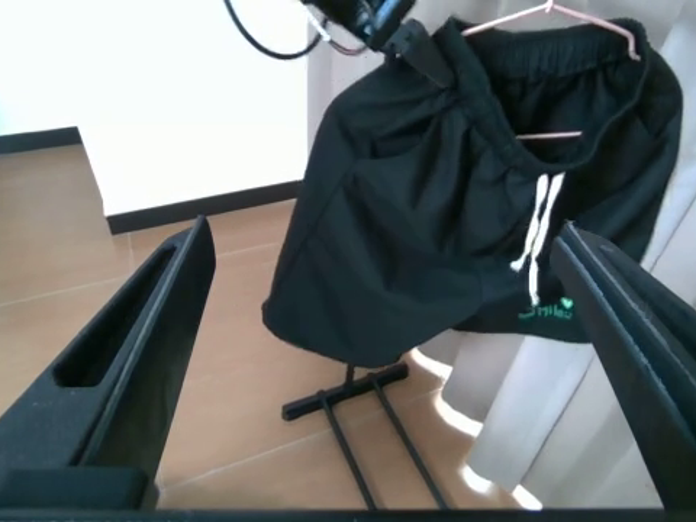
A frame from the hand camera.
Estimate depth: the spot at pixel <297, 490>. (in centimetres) ~122.1 cm
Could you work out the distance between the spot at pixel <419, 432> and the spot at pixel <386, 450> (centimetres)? ~11.9 cm
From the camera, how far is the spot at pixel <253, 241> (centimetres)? ~197.5 cm
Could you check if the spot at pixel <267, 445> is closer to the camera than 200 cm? yes
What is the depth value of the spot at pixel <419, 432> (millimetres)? ~1375 mm
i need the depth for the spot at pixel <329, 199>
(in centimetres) ~60.2 cm
